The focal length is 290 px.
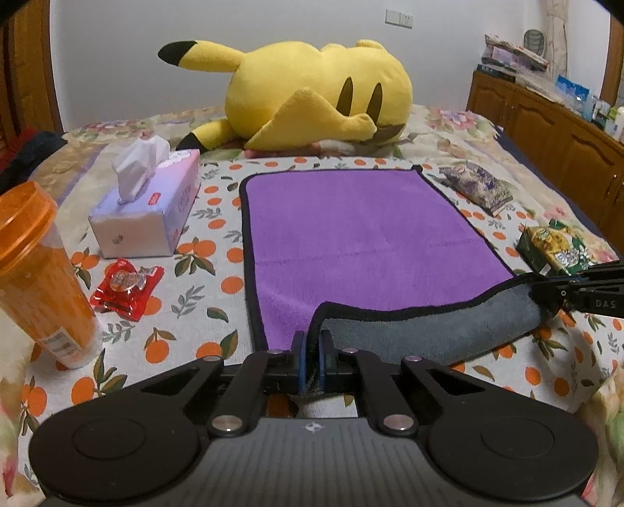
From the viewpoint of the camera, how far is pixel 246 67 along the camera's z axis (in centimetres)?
43.4

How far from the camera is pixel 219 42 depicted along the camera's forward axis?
1106 millimetres

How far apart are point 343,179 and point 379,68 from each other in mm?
293

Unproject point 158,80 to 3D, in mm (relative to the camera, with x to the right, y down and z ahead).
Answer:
(-856, -1039, 1157)

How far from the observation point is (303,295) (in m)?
0.250

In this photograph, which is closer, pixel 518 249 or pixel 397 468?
pixel 397 468

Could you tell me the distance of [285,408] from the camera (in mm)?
180

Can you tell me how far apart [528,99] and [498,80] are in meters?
0.276

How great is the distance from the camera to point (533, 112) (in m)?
1.048

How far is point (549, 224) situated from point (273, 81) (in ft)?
1.785

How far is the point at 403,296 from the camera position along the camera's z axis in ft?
0.851

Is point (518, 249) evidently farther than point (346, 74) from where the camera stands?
No

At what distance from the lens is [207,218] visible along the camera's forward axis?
0.329 m

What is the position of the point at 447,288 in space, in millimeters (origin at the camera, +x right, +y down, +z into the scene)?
(133, 18, 270)

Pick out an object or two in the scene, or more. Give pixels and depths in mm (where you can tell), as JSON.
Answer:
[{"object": "orange cup", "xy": [39, 273]}, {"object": "yellow plush toy", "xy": [312, 90]}, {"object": "purple towel", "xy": [351, 230], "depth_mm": 324}, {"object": "red snack packet", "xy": [124, 288], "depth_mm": 223}, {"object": "tissue box", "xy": [148, 210], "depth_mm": 239}]

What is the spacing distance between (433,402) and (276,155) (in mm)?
515

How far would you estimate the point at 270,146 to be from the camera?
0.492 metres

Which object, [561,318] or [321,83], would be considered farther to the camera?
[321,83]
